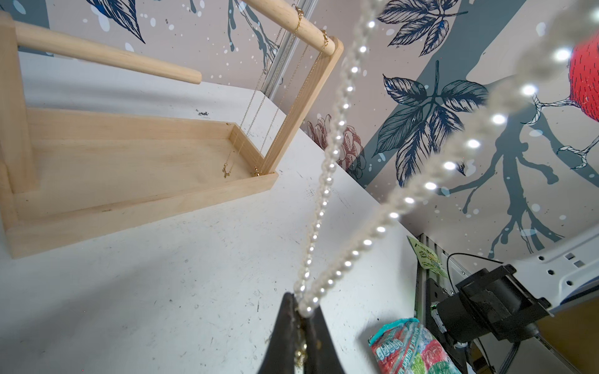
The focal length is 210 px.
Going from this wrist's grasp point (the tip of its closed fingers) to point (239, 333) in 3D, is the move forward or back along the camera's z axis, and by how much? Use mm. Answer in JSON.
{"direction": "forward", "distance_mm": 122}

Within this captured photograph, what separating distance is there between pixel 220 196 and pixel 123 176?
0.119 m

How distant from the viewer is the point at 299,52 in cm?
73.9

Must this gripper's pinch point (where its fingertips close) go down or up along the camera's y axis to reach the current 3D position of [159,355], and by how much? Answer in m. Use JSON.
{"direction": "down", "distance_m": 0.086}

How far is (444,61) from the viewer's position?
52.1 cm

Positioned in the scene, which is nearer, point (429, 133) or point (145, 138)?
point (145, 138)

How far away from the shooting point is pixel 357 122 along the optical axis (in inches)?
26.80

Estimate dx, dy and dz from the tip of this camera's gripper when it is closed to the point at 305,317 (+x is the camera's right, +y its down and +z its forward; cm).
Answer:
(0.3, -0.3, -1.7)

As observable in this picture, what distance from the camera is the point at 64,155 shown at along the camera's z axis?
24.7 cm

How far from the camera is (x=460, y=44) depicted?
0.498 m

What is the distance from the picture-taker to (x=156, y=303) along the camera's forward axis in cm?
19.9

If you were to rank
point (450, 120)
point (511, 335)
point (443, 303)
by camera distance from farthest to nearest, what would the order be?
1. point (450, 120)
2. point (443, 303)
3. point (511, 335)

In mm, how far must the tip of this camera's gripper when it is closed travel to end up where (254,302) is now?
181

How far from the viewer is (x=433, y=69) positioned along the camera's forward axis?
1.764 feet

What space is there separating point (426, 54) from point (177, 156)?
2.032 feet

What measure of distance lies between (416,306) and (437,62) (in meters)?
0.536

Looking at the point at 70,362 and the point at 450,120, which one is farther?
the point at 450,120

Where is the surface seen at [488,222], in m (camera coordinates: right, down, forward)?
(0.518, 0.102, 0.571)

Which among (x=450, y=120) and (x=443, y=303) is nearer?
(x=443, y=303)

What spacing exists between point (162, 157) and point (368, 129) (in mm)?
568

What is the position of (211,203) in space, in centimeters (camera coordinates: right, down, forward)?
(-12.7, 2.8, 30.7)

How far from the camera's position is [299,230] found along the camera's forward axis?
374 millimetres

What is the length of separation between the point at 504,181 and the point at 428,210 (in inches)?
7.22

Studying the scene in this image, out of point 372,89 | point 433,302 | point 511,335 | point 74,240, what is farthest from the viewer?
point 372,89

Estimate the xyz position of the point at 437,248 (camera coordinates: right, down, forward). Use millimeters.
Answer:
(424, 188, 639)

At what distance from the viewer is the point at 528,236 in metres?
0.536

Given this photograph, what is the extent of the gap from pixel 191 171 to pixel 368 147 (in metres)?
0.538
